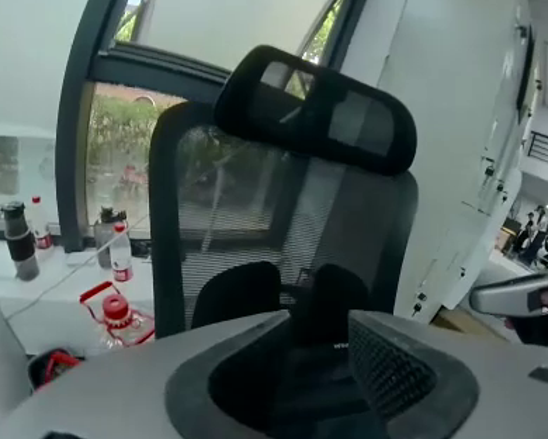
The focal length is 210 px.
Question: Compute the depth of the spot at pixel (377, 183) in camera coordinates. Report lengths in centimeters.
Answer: 39.1 cm, roughly.

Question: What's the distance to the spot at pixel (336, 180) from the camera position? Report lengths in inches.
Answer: Its depth is about 14.7 in.

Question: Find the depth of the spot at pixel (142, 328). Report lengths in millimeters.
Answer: The depth is 477 mm.

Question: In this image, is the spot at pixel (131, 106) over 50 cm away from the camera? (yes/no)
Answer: Yes

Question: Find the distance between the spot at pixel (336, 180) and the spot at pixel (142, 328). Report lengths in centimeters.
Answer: Estimated: 57.3 cm.

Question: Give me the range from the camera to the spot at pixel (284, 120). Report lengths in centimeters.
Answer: Depth: 32.3 cm.

